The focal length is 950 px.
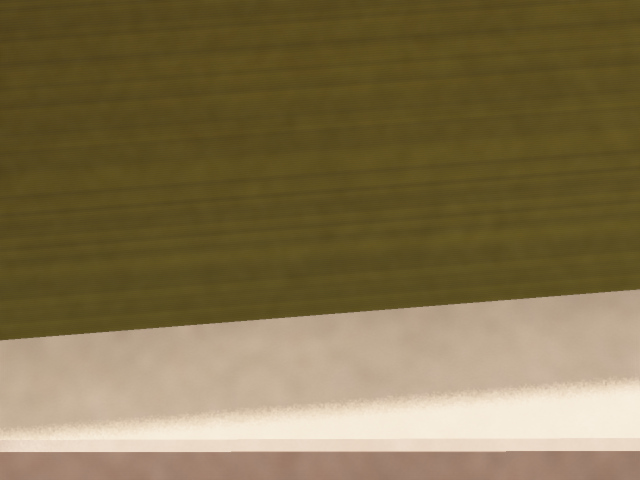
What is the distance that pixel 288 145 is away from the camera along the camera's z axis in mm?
252

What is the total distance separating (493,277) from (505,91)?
54 mm

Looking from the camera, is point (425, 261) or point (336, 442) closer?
point (336, 442)

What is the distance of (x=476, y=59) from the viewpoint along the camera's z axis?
0.246 m

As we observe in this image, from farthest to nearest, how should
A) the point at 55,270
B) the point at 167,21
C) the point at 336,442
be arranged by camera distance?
the point at 55,270
the point at 167,21
the point at 336,442

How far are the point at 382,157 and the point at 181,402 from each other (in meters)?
0.083

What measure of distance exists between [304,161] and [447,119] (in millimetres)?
40

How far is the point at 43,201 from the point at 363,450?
0.360ft

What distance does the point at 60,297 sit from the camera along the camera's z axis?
0.264 meters

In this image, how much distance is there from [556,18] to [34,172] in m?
0.142

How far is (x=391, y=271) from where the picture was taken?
0.267m

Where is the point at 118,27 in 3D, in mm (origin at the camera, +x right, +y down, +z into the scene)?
(-51, -53, 238)

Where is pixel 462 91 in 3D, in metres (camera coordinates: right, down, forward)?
(0.038, -0.039, 0.249)

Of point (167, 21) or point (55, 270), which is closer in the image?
point (167, 21)

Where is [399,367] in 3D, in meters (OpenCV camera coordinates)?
(0.020, 0.032, 0.241)

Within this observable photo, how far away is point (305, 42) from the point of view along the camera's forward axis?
0.242 metres

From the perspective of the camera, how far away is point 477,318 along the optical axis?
0.263 metres

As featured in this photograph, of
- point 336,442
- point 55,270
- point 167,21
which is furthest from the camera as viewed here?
point 55,270

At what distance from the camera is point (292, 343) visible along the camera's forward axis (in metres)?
0.256

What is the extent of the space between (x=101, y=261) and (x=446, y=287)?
0.319 ft

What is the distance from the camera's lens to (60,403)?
0.234 m

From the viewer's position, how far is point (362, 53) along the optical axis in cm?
24.4
